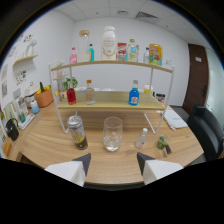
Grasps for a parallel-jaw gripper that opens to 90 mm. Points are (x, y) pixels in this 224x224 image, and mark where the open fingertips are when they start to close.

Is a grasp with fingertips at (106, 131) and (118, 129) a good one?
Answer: No

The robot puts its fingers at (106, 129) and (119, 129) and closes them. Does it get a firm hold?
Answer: No

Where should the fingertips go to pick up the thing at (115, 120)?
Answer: [[101, 128], [124, 129]]

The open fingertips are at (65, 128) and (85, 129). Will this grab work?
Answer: Yes

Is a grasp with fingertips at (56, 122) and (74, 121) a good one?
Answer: No

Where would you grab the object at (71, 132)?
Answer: [[66, 129], [85, 123]]

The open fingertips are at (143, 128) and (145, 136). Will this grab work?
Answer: No

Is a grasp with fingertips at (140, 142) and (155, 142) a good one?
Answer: No

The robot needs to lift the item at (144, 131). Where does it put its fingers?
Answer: [[136, 135], [149, 137]]

